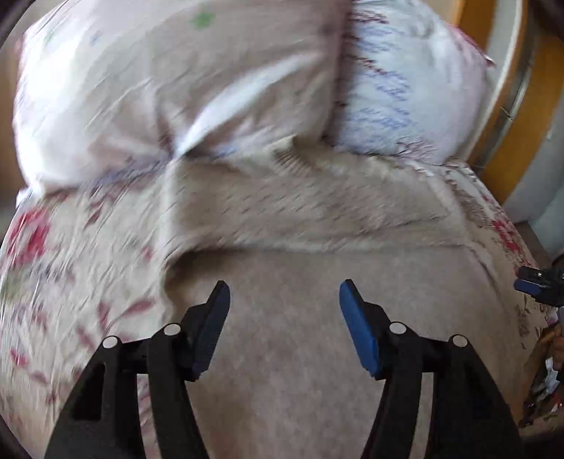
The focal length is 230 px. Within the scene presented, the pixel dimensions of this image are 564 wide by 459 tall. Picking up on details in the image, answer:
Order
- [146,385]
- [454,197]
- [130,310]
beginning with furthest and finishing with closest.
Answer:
1. [454,197]
2. [130,310]
3. [146,385]

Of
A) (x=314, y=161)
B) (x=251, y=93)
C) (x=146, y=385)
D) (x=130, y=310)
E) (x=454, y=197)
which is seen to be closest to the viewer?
(x=146, y=385)

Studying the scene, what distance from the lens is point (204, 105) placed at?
22.1cm

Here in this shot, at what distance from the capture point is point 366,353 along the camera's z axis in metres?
0.071

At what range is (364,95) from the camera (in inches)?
11.60

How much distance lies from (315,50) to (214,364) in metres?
0.343

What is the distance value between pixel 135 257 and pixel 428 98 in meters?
0.490

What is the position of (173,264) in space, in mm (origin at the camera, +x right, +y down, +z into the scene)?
(-104, 34, 200)

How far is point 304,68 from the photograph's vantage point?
0.225 metres

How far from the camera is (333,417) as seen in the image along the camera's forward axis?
0.439ft

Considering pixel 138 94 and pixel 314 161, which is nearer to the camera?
pixel 138 94

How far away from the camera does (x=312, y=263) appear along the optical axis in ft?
0.751

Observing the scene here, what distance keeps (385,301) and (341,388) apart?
100 millimetres

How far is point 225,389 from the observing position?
13.6 cm

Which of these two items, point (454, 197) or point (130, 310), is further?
point (454, 197)

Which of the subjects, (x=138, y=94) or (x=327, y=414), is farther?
(x=138, y=94)

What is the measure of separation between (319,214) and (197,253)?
151 millimetres

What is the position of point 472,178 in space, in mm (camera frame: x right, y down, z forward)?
(574, -154, 492)

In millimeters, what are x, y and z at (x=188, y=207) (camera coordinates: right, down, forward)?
(-108, -26, 246)

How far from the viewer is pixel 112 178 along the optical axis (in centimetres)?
23.9

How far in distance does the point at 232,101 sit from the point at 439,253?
336mm

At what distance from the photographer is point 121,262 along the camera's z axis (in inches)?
7.62

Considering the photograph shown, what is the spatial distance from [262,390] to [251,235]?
156mm
